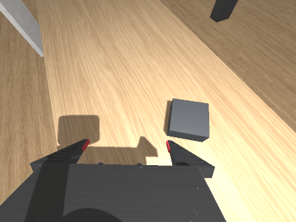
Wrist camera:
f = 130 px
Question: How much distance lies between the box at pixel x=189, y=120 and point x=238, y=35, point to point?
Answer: 228.8 centimeters

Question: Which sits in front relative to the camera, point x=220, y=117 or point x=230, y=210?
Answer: point x=230, y=210

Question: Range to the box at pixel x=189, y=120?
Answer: 29.7 centimeters

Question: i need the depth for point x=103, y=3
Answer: 62.4 centimeters

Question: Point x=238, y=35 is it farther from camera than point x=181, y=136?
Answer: yes

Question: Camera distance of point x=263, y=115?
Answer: 35.4 centimeters

